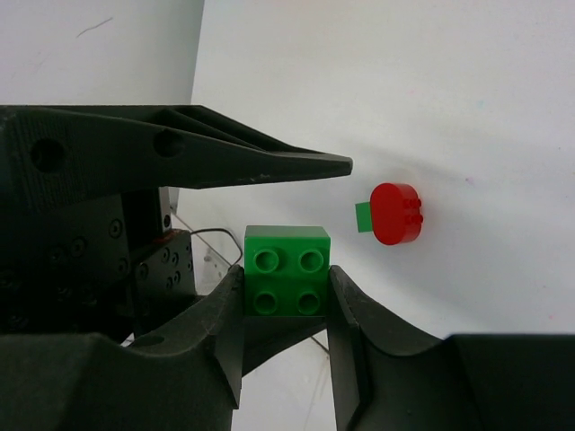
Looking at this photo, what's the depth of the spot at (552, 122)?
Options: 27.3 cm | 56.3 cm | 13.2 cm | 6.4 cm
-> 27.3 cm
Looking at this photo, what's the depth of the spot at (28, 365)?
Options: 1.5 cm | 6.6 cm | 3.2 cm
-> 3.2 cm
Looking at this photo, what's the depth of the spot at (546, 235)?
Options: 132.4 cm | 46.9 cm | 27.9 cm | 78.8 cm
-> 27.9 cm
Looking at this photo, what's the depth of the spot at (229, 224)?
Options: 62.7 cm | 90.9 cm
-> 62.7 cm
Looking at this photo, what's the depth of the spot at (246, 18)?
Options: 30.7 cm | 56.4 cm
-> 56.4 cm
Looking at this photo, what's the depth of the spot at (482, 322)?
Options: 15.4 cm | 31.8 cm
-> 31.8 cm
